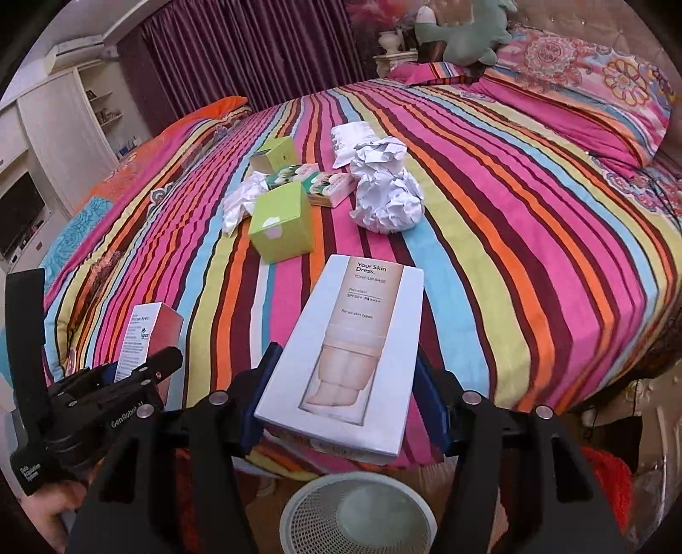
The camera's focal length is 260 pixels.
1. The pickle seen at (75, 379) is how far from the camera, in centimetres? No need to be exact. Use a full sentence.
No pickle in view, so I can't say.
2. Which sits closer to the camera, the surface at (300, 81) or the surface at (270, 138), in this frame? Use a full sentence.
Of the surface at (300, 81) and the surface at (270, 138), nearest the camera position is the surface at (270, 138).
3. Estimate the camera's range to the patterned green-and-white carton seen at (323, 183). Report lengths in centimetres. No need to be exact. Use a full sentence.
The patterned green-and-white carton seen at (323, 183) has a depth from the camera of 31 centimeters.
